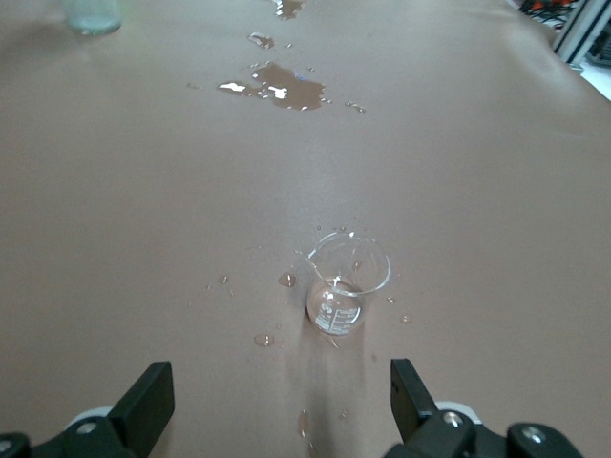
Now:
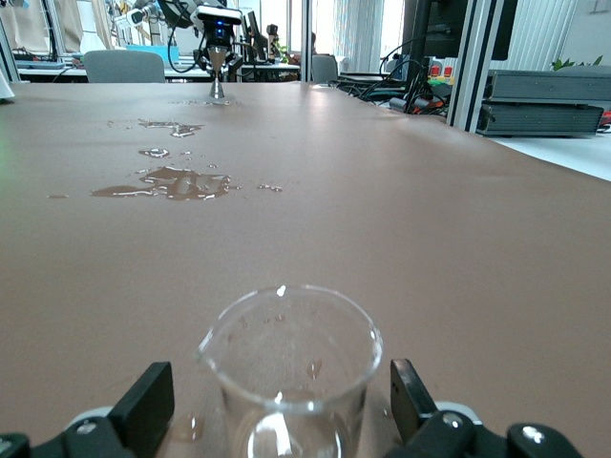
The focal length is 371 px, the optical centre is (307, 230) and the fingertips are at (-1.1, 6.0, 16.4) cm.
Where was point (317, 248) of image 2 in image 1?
[379, 179]
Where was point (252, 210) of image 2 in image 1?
[338, 130]
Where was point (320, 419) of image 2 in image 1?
[354, 298]
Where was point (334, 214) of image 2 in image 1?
[401, 148]
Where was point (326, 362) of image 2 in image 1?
[365, 263]
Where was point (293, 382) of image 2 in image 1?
[344, 271]
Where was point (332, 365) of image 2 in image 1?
[367, 268]
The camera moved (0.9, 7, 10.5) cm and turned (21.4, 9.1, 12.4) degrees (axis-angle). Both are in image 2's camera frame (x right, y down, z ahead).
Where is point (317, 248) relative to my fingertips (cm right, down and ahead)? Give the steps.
In image 1: (379, 179)
Lens distortion: small
With the camera's turn undone = (379, 179) rotated by (-21.4, -9.1, -12.4) degrees = (322, 310)
Parallax in y = 310 - 248 = 62 px
Pixels from centre = 310 - 230 = 80 px
Depth = (focal length * move down - pixels from centre * move ahead) / parallax = (371 * 7 - 80 * 10.5) / 62 = (2597 - 840) / 62 = 1757 / 62 = 28.3 cm
Right of the camera = (x - centre x) * depth / focal length = (317 - 307) * 28.3 / 371 = 0.8 cm
Down from the camera = (y - centre y) * depth / focal length = (248 - 230) * 28.3 / 371 = 1.4 cm
Offset = (right, down, depth) - fingertips = (0.8, 1.4, 28.3) - (-1.1, 6.0, 16.4) = (1.9, -4.6, 11.9) cm
Between the fingers? no
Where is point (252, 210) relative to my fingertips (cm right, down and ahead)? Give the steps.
In image 1: (338, 130)
Lens distortion: small
With the camera's turn undone = (338, 130) rotated by (-21.4, -9.1, -12.4) degrees = (272, 272)
Parallax in y = 272 - 210 = 62 px
Pixels from centre = 272 - 230 = 42 px
Depth = (focal length * move down - pixels from centre * move ahead) / parallax = (371 * 7 - 42 * 10.5) / 62 = (2597 - 441) / 62 = 2156 / 62 = 34.8 cm
Right of the camera = (x - centre x) * depth / focal length = (252 - 307) * 34.8 / 371 = -5.2 cm
Down from the camera = (y - centre y) * depth / focal length = (210 - 230) * 34.8 / 371 = -1.9 cm
Offset = (right, down, depth) - fingertips = (-5.2, -1.9, 34.8) - (-1.1, 6.0, 16.4) = (-4.1, -7.9, 18.4) cm
Between the fingers? no
